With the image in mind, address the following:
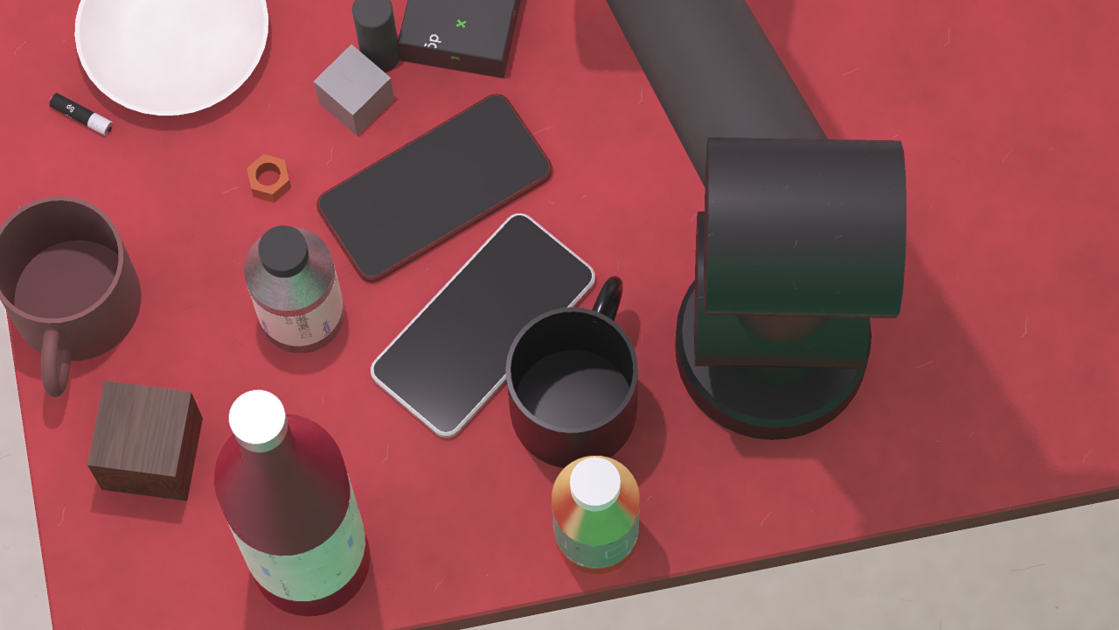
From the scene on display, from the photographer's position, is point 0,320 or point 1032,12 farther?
point 0,320

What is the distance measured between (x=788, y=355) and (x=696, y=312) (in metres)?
0.063

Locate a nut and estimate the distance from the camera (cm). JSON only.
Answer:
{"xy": [268, 165], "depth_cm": 199.0}

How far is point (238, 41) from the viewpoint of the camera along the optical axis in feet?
6.632

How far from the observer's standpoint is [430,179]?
78.13 inches

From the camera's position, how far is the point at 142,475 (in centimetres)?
187.9

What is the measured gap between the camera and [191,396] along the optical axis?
6.210ft

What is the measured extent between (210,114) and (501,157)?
19.9 centimetres

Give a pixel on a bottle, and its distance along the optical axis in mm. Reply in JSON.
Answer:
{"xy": [295, 289], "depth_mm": 1866}

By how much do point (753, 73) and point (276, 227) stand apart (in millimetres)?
349

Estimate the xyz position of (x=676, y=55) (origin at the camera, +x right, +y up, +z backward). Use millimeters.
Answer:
(66, 147, -1702)

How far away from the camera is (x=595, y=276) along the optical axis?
6.459 feet

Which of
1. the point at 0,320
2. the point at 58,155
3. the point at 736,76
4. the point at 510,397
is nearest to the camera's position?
the point at 736,76

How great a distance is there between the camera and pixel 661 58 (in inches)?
67.54

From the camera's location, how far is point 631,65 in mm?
2018

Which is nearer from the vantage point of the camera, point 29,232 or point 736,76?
point 736,76

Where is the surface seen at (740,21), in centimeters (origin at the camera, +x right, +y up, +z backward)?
(10.3, 16.7, -171.2)

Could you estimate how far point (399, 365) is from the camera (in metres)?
1.942

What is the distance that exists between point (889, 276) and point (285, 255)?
441mm
